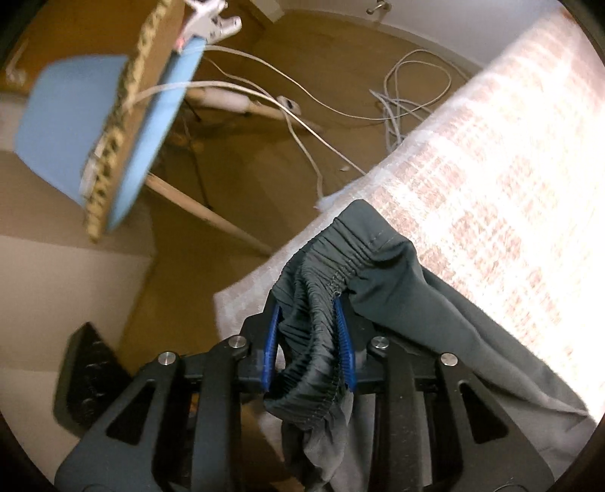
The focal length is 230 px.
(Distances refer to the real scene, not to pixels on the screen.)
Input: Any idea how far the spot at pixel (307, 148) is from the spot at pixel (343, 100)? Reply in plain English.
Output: The distance of the spot at pixel (307, 148) from the spot at pixel (343, 100) is about 7.3 inches.
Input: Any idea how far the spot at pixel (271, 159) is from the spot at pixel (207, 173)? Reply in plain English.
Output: The distance of the spot at pixel (271, 159) from the spot at pixel (207, 173) is about 13.6 inches.
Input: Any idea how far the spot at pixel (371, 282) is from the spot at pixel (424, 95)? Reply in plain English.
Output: The distance of the spot at pixel (371, 282) from the spot at pixel (424, 95) is about 23.2 inches.
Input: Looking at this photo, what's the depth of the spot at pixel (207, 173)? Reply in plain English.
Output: From where the picture was taken, the spot at pixel (207, 173) is about 33.7 inches away.
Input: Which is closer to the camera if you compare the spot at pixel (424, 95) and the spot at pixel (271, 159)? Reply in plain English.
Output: Of the spot at pixel (424, 95) and the spot at pixel (271, 159), the shallower in depth is the spot at pixel (424, 95).
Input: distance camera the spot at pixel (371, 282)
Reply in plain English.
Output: The spot at pixel (371, 282) has a depth from the camera of 4.2 inches.
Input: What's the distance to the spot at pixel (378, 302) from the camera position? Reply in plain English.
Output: In camera coordinates, the spot at pixel (378, 302) has a depth of 4.1 inches.
